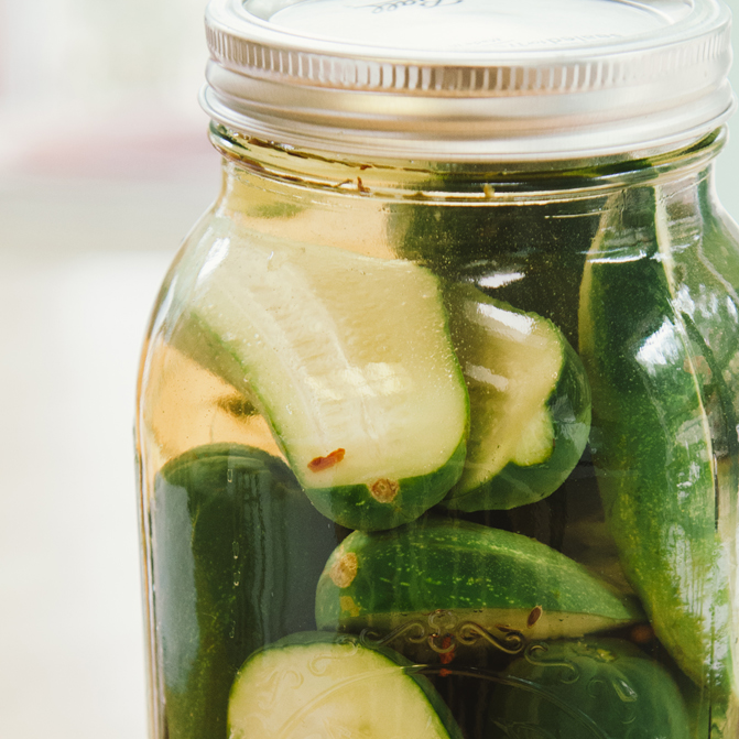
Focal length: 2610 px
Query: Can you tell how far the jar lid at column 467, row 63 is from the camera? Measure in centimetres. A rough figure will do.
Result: ~43cm
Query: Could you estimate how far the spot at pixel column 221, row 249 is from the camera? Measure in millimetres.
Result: ~478mm
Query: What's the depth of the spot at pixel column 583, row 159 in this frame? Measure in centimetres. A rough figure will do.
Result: ~44cm
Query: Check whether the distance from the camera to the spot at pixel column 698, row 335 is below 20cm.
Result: No
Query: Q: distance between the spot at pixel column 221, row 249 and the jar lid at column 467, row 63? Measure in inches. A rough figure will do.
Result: ~3in
